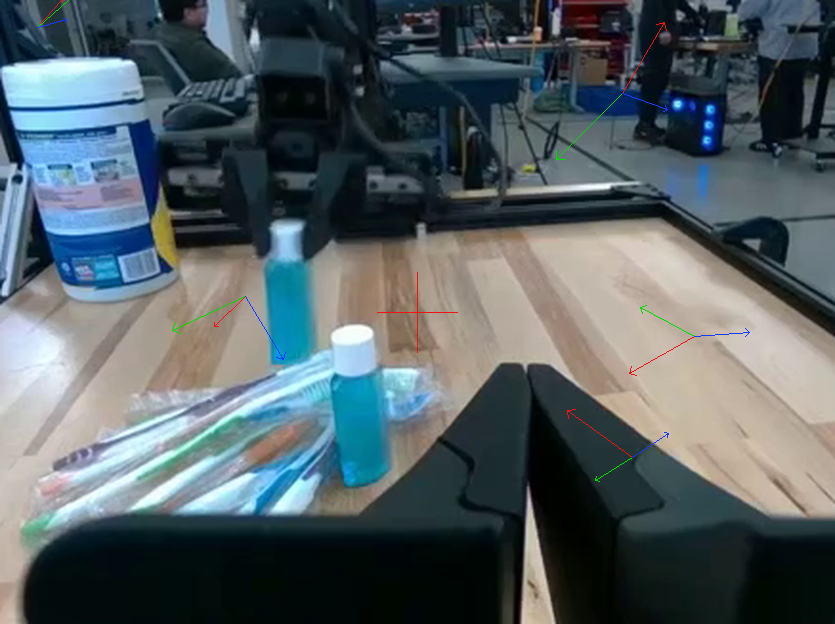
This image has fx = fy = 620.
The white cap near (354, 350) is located 0.228 m from the end effector's fingertips.
